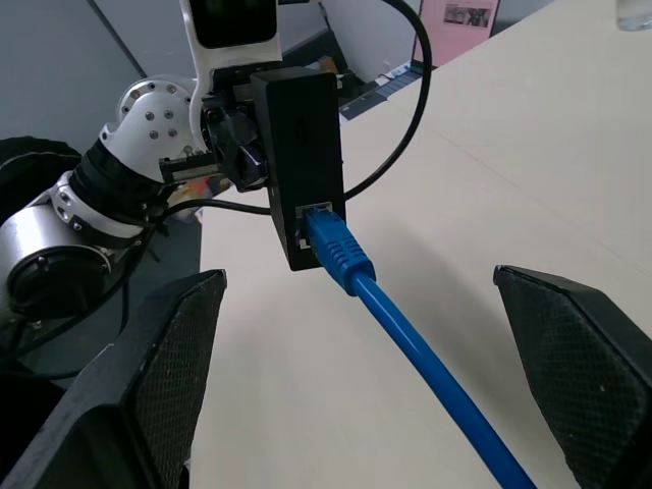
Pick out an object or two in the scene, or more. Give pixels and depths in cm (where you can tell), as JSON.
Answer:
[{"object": "box", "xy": [301, 153], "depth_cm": 13.5}, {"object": "blue Ethernet cable", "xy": [406, 346]}]

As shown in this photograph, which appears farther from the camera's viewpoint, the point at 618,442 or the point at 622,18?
the point at 622,18

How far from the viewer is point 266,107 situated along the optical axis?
0.425 ft

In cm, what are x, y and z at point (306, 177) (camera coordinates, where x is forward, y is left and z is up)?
(13.8, 0.5, 2.3)

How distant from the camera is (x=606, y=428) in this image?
63mm

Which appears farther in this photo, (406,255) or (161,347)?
(406,255)

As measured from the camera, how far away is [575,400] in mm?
71

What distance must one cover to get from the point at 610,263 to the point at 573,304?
289 millimetres

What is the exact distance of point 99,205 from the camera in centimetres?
27.1

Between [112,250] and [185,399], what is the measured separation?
0.26 metres

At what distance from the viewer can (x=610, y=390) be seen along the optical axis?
2.43 inches

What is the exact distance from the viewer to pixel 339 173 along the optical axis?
140 millimetres

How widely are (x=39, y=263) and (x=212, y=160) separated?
16.3cm

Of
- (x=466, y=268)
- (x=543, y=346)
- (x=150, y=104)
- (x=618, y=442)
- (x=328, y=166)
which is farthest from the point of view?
(x=466, y=268)

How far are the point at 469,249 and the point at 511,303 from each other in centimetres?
29.6

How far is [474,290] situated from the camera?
0.34 m

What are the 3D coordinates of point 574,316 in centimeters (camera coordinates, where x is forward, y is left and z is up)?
(7.1, -4.5, -1.3)

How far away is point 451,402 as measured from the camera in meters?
0.08
